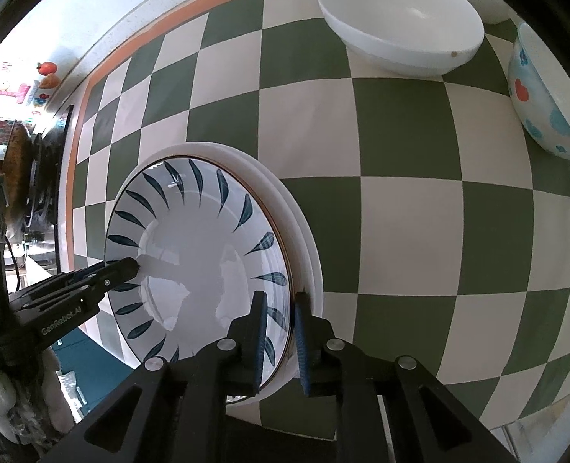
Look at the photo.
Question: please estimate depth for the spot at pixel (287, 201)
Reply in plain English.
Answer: I'd say 12.0 centimeters.

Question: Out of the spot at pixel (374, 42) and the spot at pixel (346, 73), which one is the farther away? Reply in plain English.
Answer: It would be the spot at pixel (346, 73).

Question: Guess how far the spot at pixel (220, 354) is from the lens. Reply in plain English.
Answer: It's roughly 6.8 centimeters from the lens.

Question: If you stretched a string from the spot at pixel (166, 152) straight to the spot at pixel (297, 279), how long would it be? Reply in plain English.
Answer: Around 11.7 centimeters.

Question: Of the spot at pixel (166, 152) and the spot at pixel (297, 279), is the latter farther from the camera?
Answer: no

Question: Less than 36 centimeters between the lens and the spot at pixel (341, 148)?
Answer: yes

